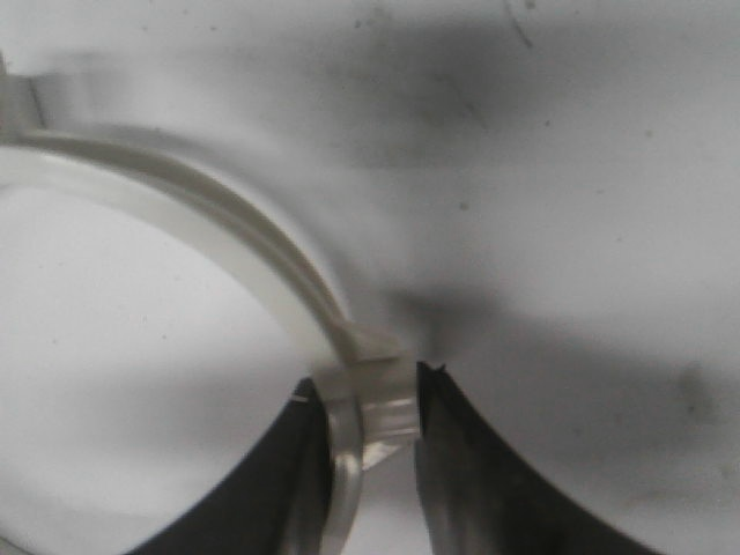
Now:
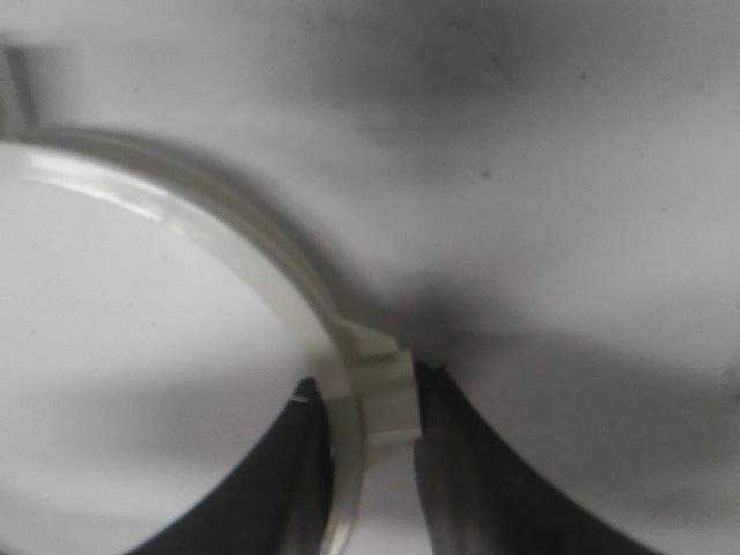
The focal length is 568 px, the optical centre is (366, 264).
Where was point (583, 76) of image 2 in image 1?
[548, 123]
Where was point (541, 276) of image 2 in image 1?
[513, 297]
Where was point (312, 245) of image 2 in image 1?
[309, 267]
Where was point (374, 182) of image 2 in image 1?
[365, 211]
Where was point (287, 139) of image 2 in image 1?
[289, 173]
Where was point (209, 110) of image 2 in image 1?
[221, 147]
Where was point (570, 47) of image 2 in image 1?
[536, 99]
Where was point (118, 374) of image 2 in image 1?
[131, 381]
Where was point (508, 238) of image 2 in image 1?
[483, 263]
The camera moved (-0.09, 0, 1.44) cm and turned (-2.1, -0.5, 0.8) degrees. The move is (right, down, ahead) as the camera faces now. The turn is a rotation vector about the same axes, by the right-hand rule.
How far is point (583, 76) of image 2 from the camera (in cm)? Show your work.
In image 1: (548, 123)
Lens distortion: small
Without the rotation = (548, 123) rotated by (2.1, 0.5, -0.8) degrees = (553, 98)
Disparity in x = 553 − 583 = -30 px
Pixels from centre = 553 − 366 = 187 px
Depth = (focal length × move right − pixels from centre × move ahead) ÷ disparity = (568 × (-0.09) − 187 × 1.44) ÷ (-30) = (-51.12 − 269.28) ÷ (-30) = -320.4 ÷ (-30) = 10.7 cm
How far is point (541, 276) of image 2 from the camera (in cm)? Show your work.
In image 1: (513, 297)
Lens distortion: small
Without the rotation = (513, 297) rotated by (2.1, 0.5, -0.8) degrees = (518, 274)
Disparity in x = 518 − 541 = -23 px
Pixels from centre = 518 − 366 = 152 px
Depth = (focal length × move right − pixels from centre × move ahead) ÷ disparity = (568 × (-0.09) − 152 × 1.44) ÷ (-23) = (-51.12 − 218.88) ÷ (-23) = -270 ÷ (-23) = 11.7 cm
